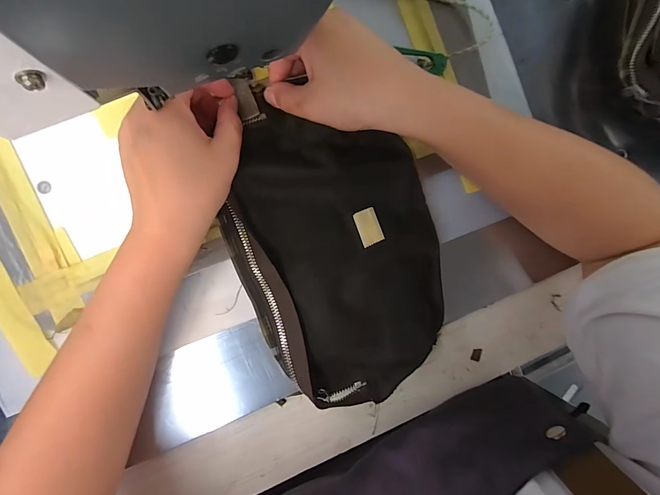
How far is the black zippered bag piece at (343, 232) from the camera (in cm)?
27.7
